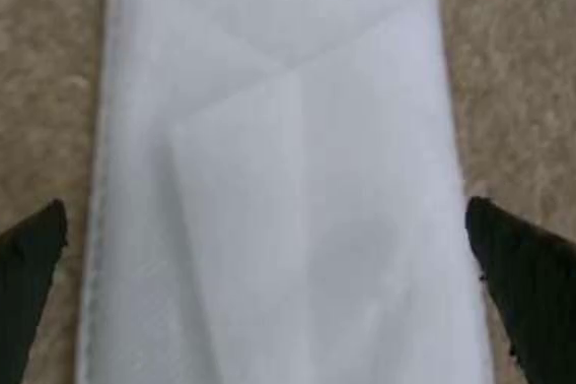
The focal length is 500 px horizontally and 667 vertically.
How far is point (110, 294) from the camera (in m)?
0.12
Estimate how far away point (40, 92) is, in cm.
13.0
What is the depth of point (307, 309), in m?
0.13
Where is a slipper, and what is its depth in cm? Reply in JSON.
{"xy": [288, 158], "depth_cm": 13.4}
